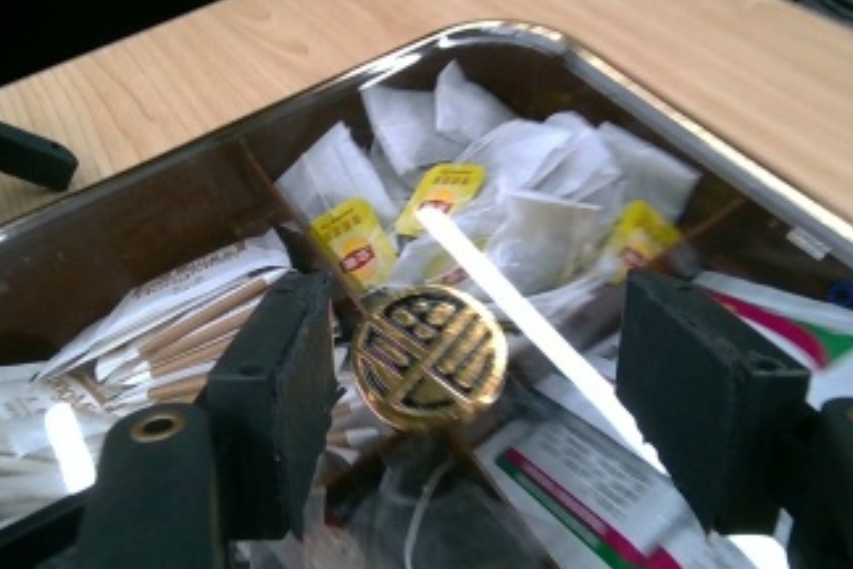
With the gripper opened to 2 centimetres, will the gold medallion near column 430, row 343 fit between the fingers? Reply YES or NO.
NO.
How much distance separates the camera from the gold medallion near column 430, row 343? Roughly is fine.
12 centimetres.
